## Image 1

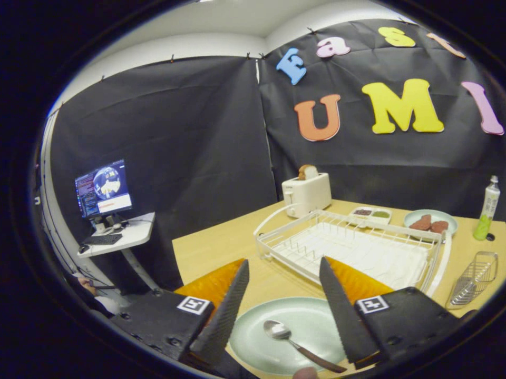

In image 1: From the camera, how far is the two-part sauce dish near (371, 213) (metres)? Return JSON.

{"estimate_m": 0.540}

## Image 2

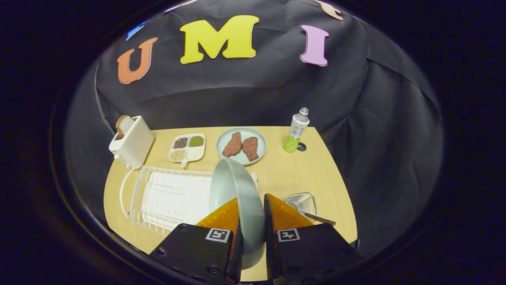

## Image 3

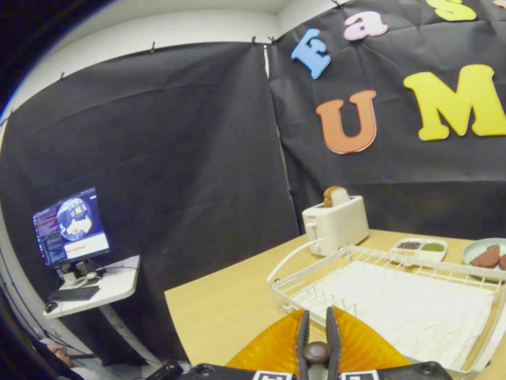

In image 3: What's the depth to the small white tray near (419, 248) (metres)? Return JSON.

{"estimate_m": 0.490}

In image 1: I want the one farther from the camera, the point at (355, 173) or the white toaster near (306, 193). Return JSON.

{"estimate": "point at (355, 173)"}

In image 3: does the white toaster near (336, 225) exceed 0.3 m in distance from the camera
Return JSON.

{"estimate": true}

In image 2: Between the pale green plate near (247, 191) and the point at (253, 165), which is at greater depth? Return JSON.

{"estimate": "point at (253, 165)"}

